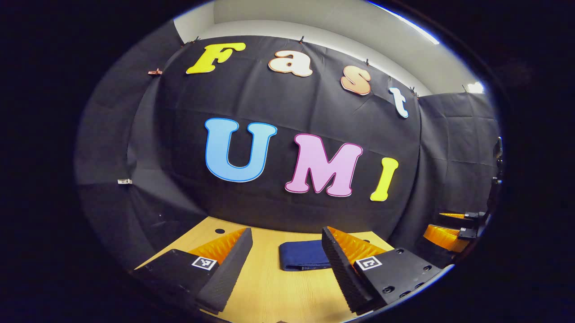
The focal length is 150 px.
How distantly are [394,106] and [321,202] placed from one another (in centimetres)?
90.1

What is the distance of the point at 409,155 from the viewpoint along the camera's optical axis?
0.74 metres

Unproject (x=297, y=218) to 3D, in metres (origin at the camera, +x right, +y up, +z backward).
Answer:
(0.060, -0.348, -0.760)

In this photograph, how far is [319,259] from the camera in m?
0.50

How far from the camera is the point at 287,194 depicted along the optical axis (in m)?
0.71

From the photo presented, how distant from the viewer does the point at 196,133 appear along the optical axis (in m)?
0.60

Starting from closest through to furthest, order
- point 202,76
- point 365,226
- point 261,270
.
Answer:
point 261,270 → point 202,76 → point 365,226

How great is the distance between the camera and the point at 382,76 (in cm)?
70.7

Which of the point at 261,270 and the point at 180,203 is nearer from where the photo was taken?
the point at 261,270

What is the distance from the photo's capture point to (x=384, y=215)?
77.6 centimetres

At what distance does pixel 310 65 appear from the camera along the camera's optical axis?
2.125 ft

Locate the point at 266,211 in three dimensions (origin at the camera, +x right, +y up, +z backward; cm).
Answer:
(-11.4, -28.7, -73.8)

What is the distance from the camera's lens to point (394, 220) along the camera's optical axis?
0.79 metres

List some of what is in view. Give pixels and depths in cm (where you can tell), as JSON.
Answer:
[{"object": "folded jeans", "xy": [303, 255], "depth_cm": 54.5}, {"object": "wooden table", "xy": [278, 296]}]

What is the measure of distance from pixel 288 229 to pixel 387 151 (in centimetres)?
80.8

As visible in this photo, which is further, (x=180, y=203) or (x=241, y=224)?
(x=241, y=224)

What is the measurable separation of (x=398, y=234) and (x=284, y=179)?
1.05 metres

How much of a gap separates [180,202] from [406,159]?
1.49m
